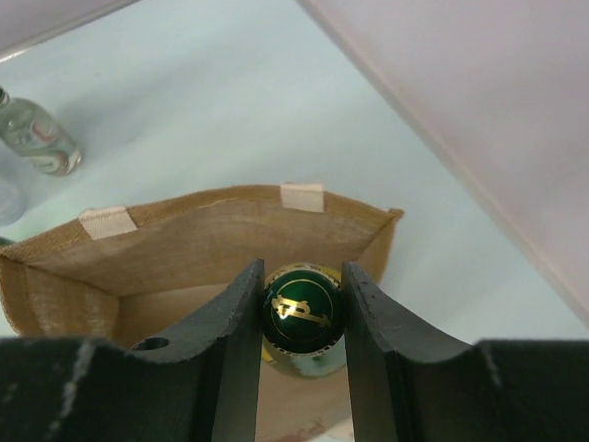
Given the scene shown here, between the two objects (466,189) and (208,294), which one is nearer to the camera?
(208,294)

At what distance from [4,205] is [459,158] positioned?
688mm

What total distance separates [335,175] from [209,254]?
0.797 feet

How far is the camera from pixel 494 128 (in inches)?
21.28

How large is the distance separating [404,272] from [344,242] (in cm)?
21.2

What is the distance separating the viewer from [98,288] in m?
0.47

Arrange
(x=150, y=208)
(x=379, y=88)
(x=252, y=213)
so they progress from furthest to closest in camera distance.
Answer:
(x=379, y=88) → (x=252, y=213) → (x=150, y=208)

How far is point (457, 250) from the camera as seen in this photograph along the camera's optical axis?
0.59 metres

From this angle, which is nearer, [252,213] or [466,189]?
[252,213]

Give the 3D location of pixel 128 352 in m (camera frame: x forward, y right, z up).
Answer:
(0.034, -0.014, -0.011)

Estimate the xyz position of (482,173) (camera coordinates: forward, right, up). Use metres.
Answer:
(0.610, 0.297, 0.076)

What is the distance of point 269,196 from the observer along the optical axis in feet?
1.17

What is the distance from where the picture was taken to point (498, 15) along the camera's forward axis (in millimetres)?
445

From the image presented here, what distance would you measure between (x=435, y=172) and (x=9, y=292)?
1.868 feet

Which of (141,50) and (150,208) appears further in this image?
(141,50)

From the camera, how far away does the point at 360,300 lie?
10.1 cm

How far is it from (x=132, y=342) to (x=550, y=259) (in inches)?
24.35

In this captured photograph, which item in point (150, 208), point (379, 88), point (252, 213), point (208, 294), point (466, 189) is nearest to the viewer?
point (150, 208)

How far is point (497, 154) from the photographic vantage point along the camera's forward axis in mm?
563

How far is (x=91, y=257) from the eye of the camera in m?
0.37

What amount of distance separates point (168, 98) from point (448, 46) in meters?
0.43

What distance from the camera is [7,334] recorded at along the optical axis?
51.8 centimetres

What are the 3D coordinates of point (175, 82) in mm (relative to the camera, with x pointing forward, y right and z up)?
(660, -197, 231)
